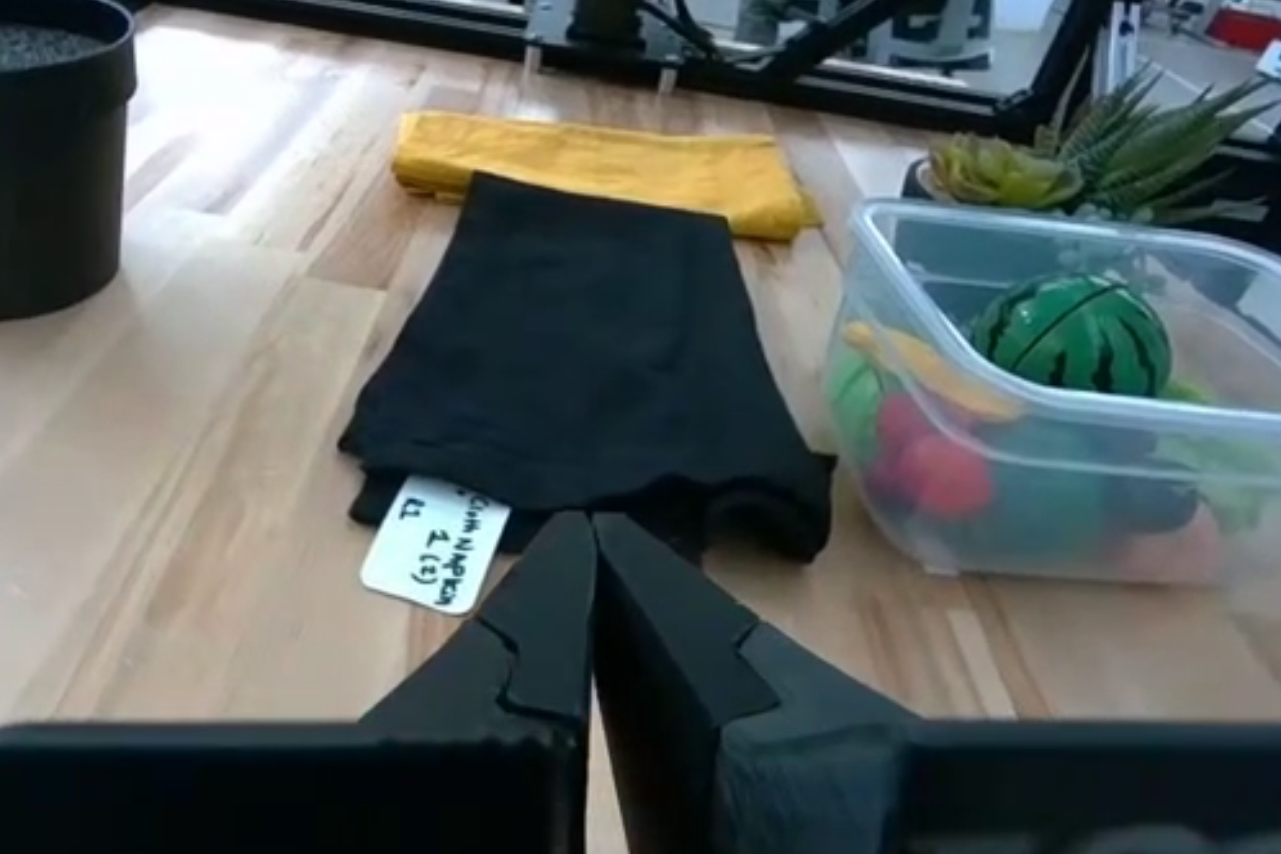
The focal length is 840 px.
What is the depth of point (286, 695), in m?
0.213
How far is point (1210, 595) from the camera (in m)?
0.287
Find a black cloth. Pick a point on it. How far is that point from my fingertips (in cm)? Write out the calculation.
Where the fingertips would meet: at (605, 556), depth: about 11.0 cm
Black cloth: at (585, 351), depth: about 34.0 cm
Forward = object depth - fingertip depth = 34.0 - 11.0 = 23.0 cm
Right of the fingertips: about 1.3 cm
Down from the fingertips: about -4.4 cm
Total distance = sqrt(forward^2 + right^2 + down^2) = sqrt(23.0^2 + 1.3^2 + (-4.4)^2) = 23.5 cm
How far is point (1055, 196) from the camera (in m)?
0.371
